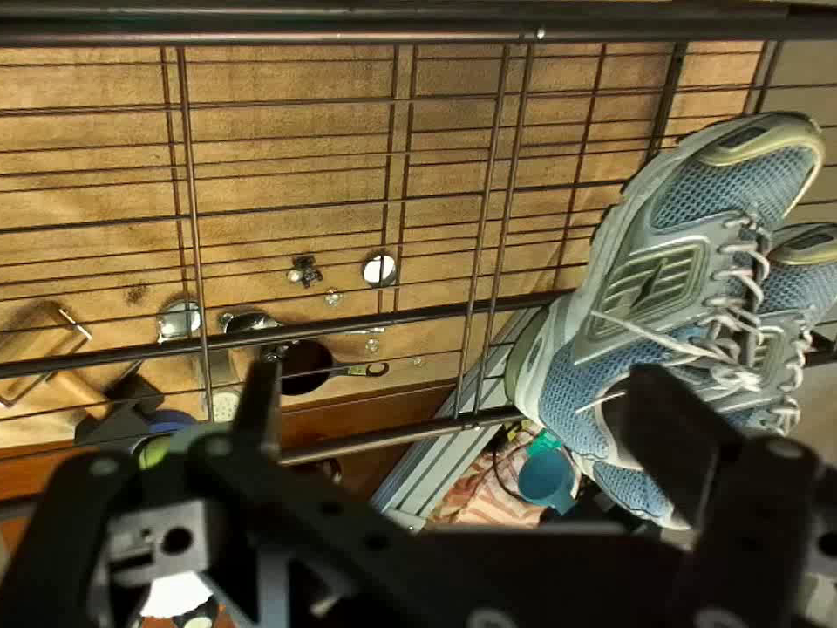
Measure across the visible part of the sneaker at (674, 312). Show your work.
True span ≈ 26.0 cm
Edges: (574, 454), (810, 121)
Span in the image = √((810 - 574)² + (454 - 121)²) = 408 px
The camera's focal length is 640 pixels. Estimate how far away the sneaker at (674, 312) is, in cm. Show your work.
Distance = focal length · true span / span in the image = 640 · 26.0 / 408 = 40.8 cm
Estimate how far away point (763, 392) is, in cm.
44.5
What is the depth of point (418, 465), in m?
0.92
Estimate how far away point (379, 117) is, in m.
0.68
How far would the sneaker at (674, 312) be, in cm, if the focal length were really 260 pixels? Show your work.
Distance = focal length · true span / span in the image = 260 · 26.0 / 408 = 16.6 cm
